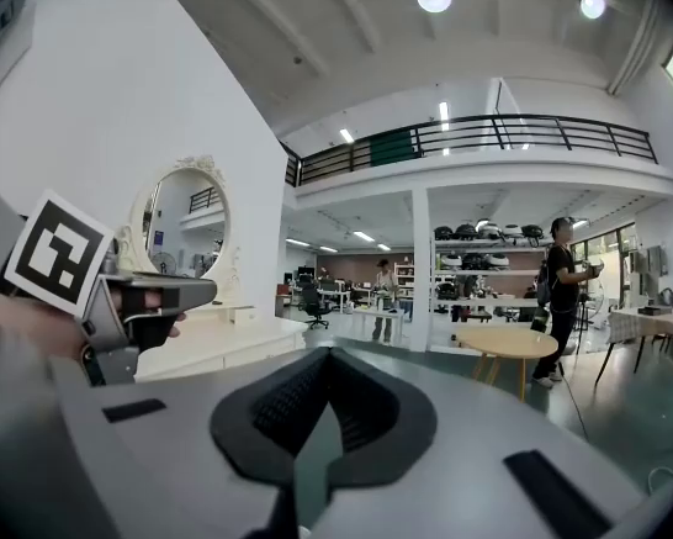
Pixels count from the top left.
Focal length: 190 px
the surface at (397, 146) distance from the surface at (300, 246) (metres):
3.68
further back: the surface at (287, 93) or the surface at (322, 265):
surface at (322, 265)
lens-to-surface at (397, 146) distance (metres):
2.78
est. distance the surface at (296, 89) to the surface at (287, 93) (metres):
0.24
distance to the surface at (296, 89) minus distance to the surface at (433, 358) (metres):
0.97
the surface at (300, 246) range from camera (metres):
5.38
sensor-to-surface at (382, 249) distance (metres):
5.68
